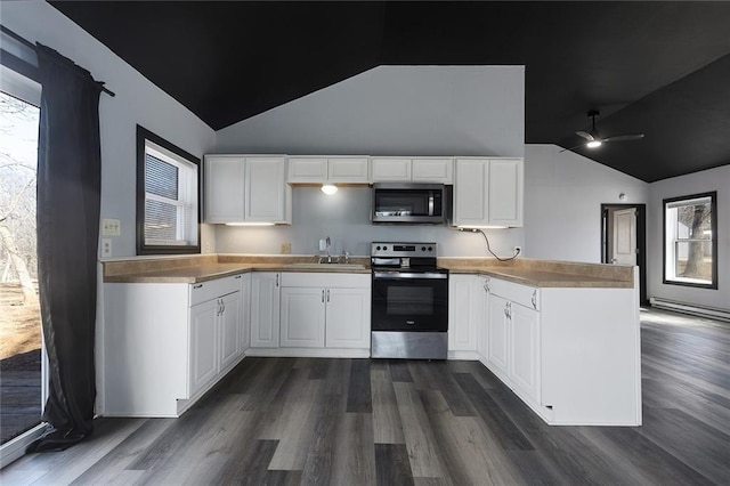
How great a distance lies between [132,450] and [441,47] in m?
4.09

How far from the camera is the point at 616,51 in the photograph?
333cm

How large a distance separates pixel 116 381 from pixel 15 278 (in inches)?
32.7

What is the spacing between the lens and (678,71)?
368cm

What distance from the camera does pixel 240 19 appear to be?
250 cm

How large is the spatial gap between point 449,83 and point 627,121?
123 inches

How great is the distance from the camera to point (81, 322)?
1.92 metres

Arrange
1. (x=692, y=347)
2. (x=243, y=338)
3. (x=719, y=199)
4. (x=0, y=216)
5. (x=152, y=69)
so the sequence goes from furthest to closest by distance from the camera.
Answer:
(x=719, y=199)
(x=692, y=347)
(x=243, y=338)
(x=152, y=69)
(x=0, y=216)

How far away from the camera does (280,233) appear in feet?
12.7

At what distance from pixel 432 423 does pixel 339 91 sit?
136 inches

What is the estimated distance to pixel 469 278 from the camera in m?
3.30

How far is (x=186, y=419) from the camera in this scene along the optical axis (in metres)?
2.13

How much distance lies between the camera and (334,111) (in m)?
3.89

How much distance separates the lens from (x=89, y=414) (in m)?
1.94

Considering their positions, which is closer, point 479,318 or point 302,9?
point 302,9

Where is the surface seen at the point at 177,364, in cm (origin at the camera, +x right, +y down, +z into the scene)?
(-119, 77, 215)

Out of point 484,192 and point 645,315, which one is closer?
point 484,192

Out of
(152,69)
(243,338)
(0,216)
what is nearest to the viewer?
(0,216)

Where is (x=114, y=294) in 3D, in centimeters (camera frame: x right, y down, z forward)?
(-158, 33, 214)

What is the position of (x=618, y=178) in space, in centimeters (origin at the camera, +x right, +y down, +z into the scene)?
(481, -122, 642)

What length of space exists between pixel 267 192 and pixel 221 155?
615 mm

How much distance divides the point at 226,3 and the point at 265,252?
2.35 meters
